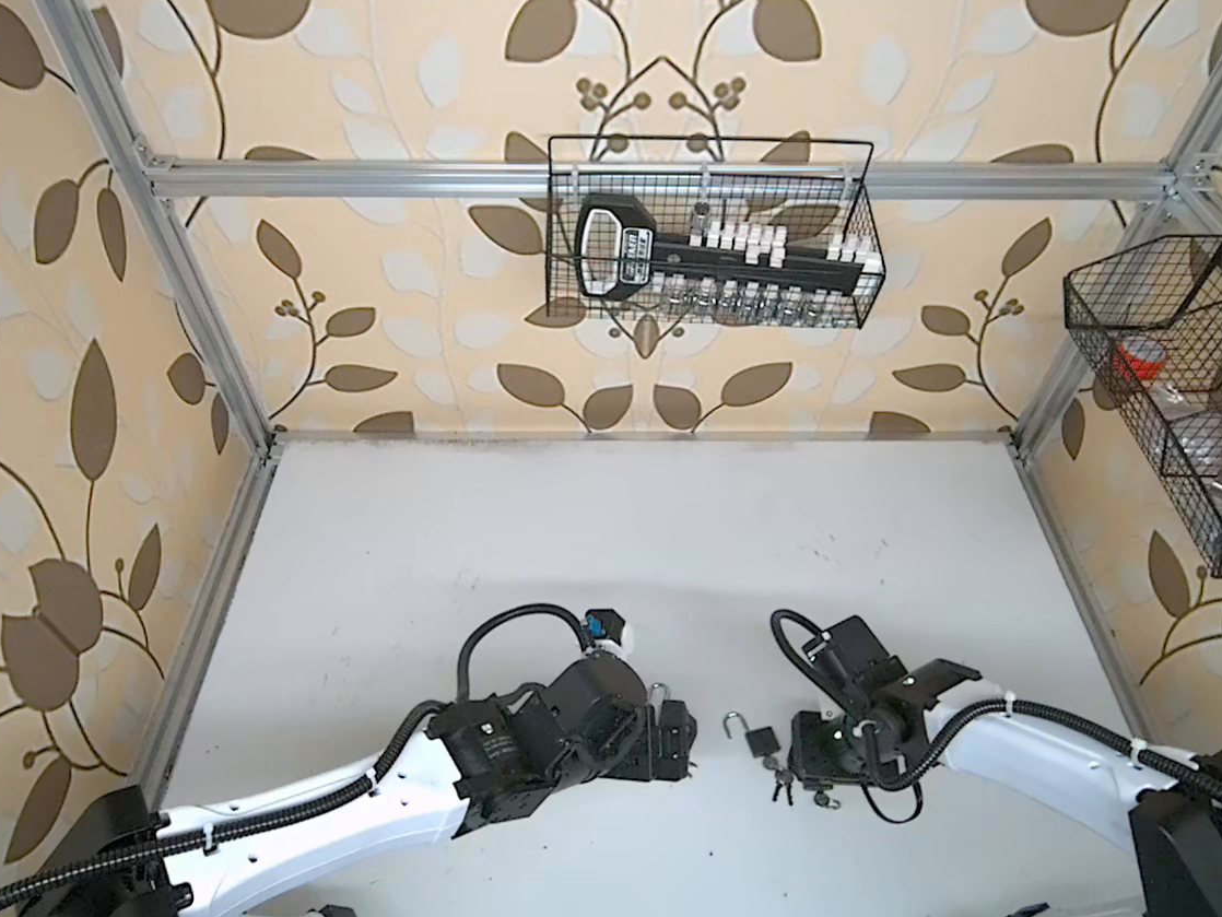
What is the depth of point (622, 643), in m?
0.731
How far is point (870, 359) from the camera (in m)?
1.153
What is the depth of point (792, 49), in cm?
84.8
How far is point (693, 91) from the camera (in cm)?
87.9
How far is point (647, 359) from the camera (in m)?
1.152
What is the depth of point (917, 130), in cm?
90.6
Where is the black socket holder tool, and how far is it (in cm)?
(753, 270), 83.6 cm
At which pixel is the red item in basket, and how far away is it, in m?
(1136, 354), 0.888 m
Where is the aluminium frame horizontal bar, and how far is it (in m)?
(167, 179), 0.929 m
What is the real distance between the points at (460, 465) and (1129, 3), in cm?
95.5
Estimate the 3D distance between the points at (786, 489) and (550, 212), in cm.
52.7
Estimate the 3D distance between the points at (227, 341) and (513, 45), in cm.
57.6
